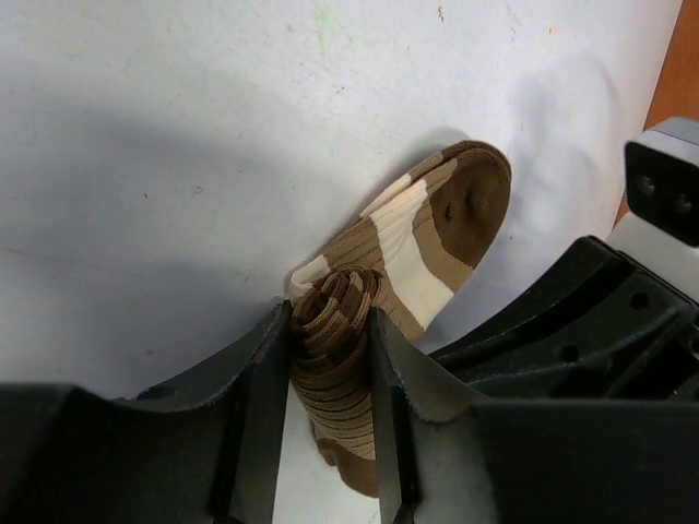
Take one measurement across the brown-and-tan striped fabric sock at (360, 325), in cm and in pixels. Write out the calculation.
Real size ≈ 11.8 cm
Edges: (314, 427), (441, 151)
Size in the image = √((441 - 314)² + (427 - 151)²) = 304 px
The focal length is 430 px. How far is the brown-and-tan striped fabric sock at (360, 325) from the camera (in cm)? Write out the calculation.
Distance from the camera = focal length × real size / size in the image = 430 × 11.8 / 304 = 16.7 cm
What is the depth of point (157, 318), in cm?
12.1
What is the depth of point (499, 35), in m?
0.204
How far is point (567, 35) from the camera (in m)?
0.255
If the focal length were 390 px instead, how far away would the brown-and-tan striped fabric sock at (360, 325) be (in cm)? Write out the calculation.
Distance from the camera = focal length × real size / size in the image = 390 × 11.8 / 304 = 15.1 cm
